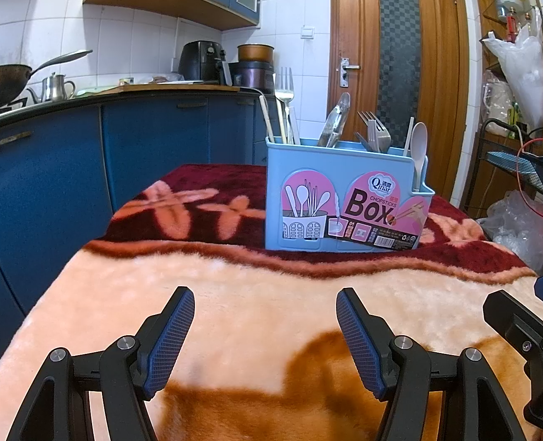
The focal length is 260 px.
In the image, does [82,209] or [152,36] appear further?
[152,36]

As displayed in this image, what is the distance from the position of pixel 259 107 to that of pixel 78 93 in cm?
91.2

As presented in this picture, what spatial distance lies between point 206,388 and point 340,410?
0.077 metres

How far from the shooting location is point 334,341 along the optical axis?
6.11 inches

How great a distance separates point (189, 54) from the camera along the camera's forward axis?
3.435ft

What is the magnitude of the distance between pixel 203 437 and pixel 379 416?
0.095 metres

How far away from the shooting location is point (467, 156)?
1.156m

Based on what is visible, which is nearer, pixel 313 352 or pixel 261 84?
pixel 313 352

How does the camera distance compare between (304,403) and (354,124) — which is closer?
(304,403)

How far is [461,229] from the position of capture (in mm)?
328

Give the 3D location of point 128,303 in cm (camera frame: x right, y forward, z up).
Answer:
(-11.2, 17.2, -6.5)

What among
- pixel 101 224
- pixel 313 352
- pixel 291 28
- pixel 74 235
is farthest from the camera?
pixel 291 28

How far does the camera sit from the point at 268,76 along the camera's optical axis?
1.363m

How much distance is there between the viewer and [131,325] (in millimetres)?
153

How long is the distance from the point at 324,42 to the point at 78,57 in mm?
1342

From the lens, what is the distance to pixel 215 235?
289 mm

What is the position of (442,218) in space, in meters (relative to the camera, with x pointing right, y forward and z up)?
(0.276, 0.346, 0.005)

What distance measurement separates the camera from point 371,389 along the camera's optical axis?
6.4 centimetres

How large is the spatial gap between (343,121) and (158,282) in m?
0.242

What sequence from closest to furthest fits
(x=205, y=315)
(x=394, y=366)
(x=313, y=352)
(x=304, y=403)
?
(x=394, y=366) → (x=304, y=403) → (x=313, y=352) → (x=205, y=315)

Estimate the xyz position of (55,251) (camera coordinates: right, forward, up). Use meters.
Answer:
(-0.547, 0.475, -0.076)

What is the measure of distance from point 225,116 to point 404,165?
3.121 feet

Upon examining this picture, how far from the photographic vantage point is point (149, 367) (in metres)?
0.063
